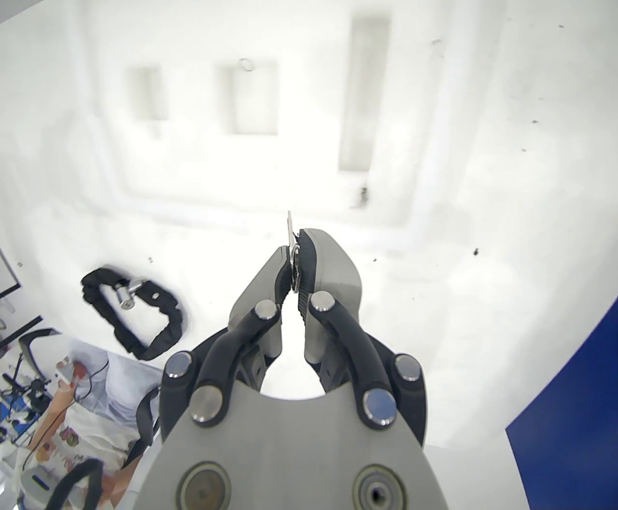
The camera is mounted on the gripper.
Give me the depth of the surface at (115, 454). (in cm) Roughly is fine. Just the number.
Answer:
71
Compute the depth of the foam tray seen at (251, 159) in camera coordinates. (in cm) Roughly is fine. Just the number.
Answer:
19
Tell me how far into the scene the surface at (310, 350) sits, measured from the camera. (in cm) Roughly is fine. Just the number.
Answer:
9
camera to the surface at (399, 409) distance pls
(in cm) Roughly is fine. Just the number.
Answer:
6
